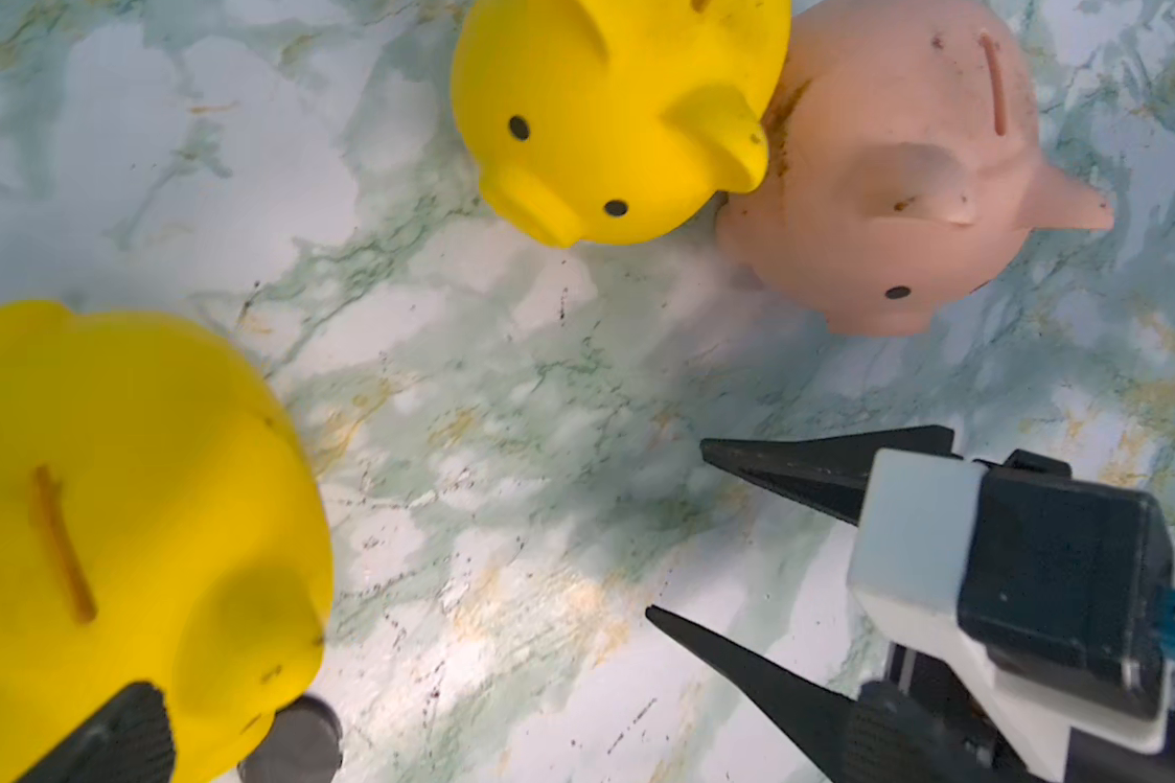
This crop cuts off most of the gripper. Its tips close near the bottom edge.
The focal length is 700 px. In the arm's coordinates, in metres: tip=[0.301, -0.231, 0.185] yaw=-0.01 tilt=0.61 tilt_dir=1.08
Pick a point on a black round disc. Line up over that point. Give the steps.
Black round disc: at (291, 765)
Going straight down, the gripper lands at: (349, 501)
Offset right in the image ≈ -0.020 m
Offset up in the image ≈ -0.084 m
Image right, in the arm's axes = (cos(yaw), sin(yaw)) = (cos(-0.01), sin(-0.01)) = (1.000, -0.010)
Image up, in the arm's axes = (-sin(yaw), cos(yaw)) = (0.010, 1.000)
Move = offset right × image right + offset up × image up = -0.020 × (1.000, -0.010) + (-0.084) × (0.010, 1.000) = (-0.021, -0.084) m
Goal = tip + move = (0.301, -0.231) + (-0.021, -0.084) = (0.280, -0.315) m
Distance to move = √((-0.021)² + (-0.084)²) = 0.087 m
Already lined up (within 0.02 m)? 0.087 ≥ 0.02, so no
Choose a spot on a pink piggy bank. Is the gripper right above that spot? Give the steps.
Pink piggy bank: at (912, 186)
Going straight down, the gripper lands at: (349, 501)
Offset right in the image ≈ 0.152 m
Offset up in the image ≈ 0.096 m
Image right, in the arm's axes = (cos(yaw), sin(yaw)) = (cos(-0.01), sin(-0.01)) = (1.000, -0.010)
Image up, in the arm's axes = (-sin(yaw), cos(yaw)) = (0.010, 1.000)
Move = offset right × image right + offset up × image up = 0.152 × (1.000, -0.010) + 0.096 × (0.010, 1.000) = (0.153, 0.094) m
Goal = tip + move = (0.301, -0.231) + (0.153, 0.094) = (0.454, -0.137) m
Distance to move = √(0.153² + 0.094²) = 0.180 m
Lined up (within 0.02 m)? 0.180 ≥ 0.02, so no
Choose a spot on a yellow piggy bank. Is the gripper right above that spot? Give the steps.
Yellow piggy bank: at (625, 29)
Going straight down, the gripper lands at: (349, 501)
Offset right in the image ≈ 0.056 m
Offset up in the image ≈ 0.127 m
Image right, in the arm's axes = (cos(yaw), sin(yaw)) = (cos(-0.01), sin(-0.01)) = (1.000, -0.010)
Image up, in the arm's axes = (-sin(yaw), cos(yaw)) = (0.010, 1.000)
Move = offset right × image right + offset up × image up = 0.056 × (1.000, -0.010) + 0.127 × (0.010, 1.000) = (0.057, 0.126) m
Goal = tip + move = (0.301, -0.231) + (0.057, 0.126) = (0.358, -0.105) m
Distance to move = √(0.057² + 0.126²) = 0.138 m
Lined up (within 0.02 m)? 0.138 ≥ 0.02, so no
